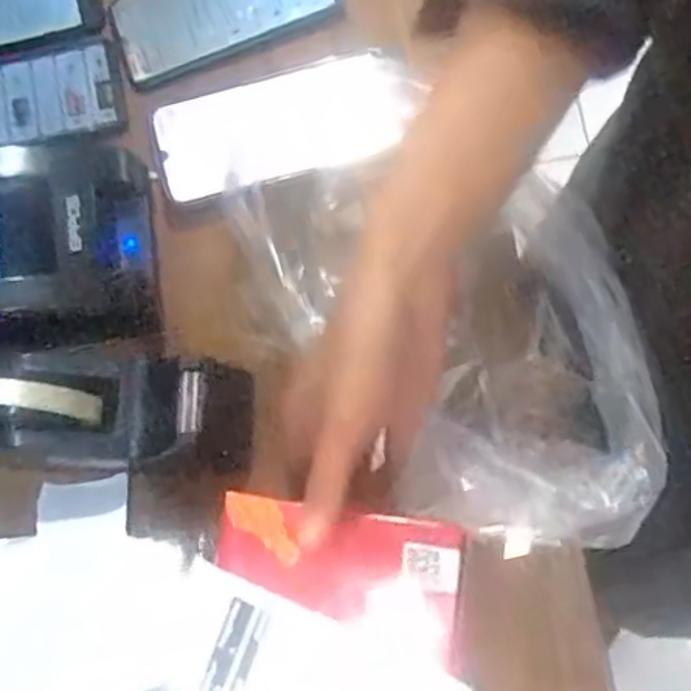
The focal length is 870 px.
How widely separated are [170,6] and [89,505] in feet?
1.141

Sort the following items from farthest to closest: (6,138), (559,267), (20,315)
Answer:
(6,138) > (20,315) > (559,267)

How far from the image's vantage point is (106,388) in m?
0.480

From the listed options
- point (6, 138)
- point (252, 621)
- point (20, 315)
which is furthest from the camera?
point (6, 138)

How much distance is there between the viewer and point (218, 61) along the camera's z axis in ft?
1.921

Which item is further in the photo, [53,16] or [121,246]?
[53,16]

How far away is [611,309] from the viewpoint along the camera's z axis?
43.9 centimetres

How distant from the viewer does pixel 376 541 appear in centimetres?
40.6

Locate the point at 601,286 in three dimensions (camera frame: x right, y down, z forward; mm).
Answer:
(126, -30, 438)

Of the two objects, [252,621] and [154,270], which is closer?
[252,621]

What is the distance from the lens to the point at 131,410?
19.10 inches

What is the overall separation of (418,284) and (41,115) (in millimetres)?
340

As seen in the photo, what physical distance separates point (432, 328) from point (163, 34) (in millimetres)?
342

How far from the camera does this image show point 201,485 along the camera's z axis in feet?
1.679

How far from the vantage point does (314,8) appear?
0.584 m

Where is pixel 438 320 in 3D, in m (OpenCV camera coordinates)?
(0.040, -0.011, 0.380)

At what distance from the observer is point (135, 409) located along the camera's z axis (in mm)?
487

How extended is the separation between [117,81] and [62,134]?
0.177ft

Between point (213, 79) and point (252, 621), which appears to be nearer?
point (252, 621)

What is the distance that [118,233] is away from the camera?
523mm

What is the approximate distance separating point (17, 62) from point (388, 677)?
46.5 cm

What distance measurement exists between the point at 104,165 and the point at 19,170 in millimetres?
52

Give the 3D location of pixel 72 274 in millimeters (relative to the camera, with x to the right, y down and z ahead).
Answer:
(-162, -42, 503)
